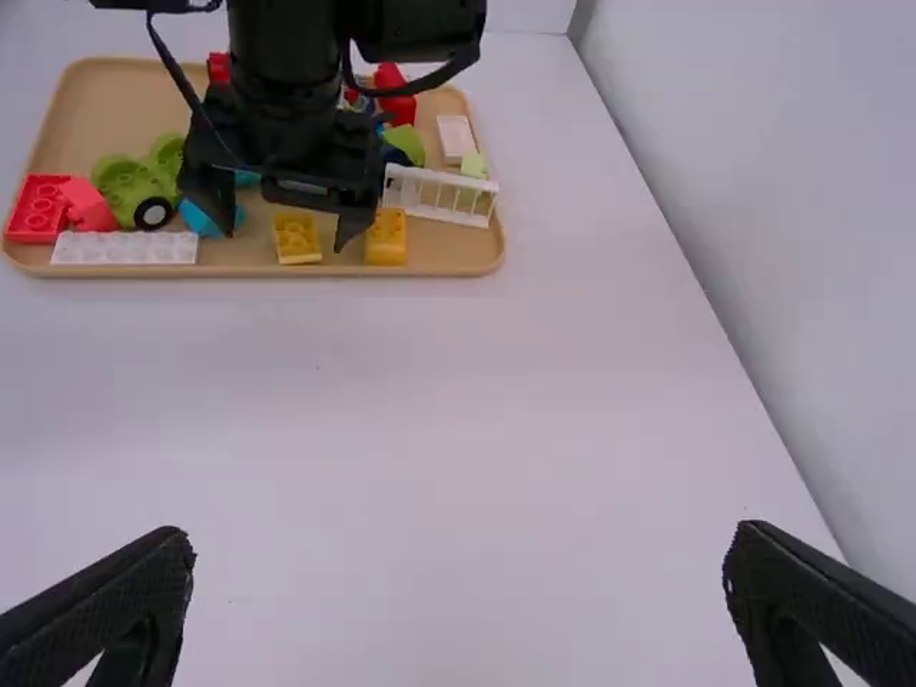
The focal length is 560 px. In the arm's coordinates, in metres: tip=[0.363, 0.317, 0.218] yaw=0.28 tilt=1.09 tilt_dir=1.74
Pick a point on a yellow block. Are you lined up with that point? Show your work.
Yellow block: at (387, 236)
Going straight down, the gripper lands: below the image
Offset right in the image ≈ -0.016 m
Offset up in the image ≈ 0.310 m
Image right, in the arm's axes = (cos(yaw), sin(yaw)) = (cos(0.28), sin(0.28)) = (0.961, 0.276)
Image up, in the arm's axes = (-sin(yaw), cos(yaw)) = (-0.276, 0.961)
Move = offset right · image right + offset up · image up = -0.016 · (0.961, 0.276) + 0.310 · (-0.276, 0.961) = (-0.101, 0.293) m
Goal = tip + move = (0.363, 0.317) + (-0.101, 0.293) = (0.262, 0.610) m
Length of the move = √((-0.101)² + 0.293²) = 0.310 m
Lined up (within 0.02 m)? 0.310 ≥ 0.02, so no
